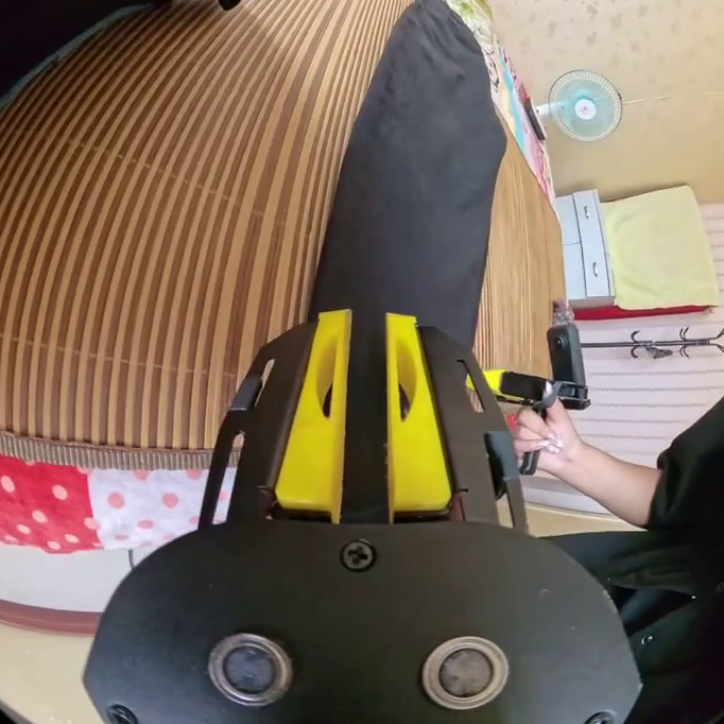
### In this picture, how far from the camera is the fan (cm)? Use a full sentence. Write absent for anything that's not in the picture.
The fan appears at a camera distance of 90.5 centimetres.

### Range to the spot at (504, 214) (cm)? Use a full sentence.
The z-distance from the camera to the spot at (504, 214) is 67.0 centimetres.

